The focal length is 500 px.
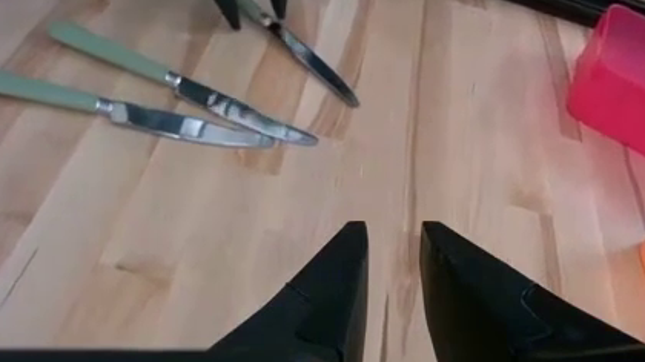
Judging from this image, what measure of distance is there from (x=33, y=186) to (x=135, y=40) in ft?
0.48

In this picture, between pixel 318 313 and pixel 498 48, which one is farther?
pixel 498 48

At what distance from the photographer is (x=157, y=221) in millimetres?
325

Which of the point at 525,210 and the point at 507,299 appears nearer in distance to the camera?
the point at 507,299

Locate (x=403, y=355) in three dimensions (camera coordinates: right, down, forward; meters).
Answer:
(0.050, 0.106, 0.308)

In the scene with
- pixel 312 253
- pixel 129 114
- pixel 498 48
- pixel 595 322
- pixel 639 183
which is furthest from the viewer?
pixel 498 48

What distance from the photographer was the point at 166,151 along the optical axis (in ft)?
1.17

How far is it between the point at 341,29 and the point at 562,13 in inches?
11.35

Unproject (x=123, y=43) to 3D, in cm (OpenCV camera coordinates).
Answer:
(-15.7, -10.9, 40.6)

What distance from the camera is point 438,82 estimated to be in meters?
0.46

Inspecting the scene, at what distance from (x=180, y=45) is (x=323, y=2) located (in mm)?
154

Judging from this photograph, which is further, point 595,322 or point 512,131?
point 512,131

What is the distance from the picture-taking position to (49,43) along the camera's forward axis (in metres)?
0.39

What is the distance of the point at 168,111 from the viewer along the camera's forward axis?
0.38 metres

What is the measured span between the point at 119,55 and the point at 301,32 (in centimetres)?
15.7

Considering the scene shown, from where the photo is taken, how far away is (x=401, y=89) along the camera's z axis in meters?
0.44

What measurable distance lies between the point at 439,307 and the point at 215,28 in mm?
396

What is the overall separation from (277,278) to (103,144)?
0.15m

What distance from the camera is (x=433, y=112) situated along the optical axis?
0.44m

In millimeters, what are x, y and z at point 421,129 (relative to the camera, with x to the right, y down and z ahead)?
(84, -44, 420)

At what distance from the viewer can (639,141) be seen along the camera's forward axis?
1.490 ft

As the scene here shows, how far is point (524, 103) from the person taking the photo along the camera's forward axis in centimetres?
46.9

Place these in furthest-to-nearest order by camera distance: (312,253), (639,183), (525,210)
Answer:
(639,183) → (525,210) → (312,253)
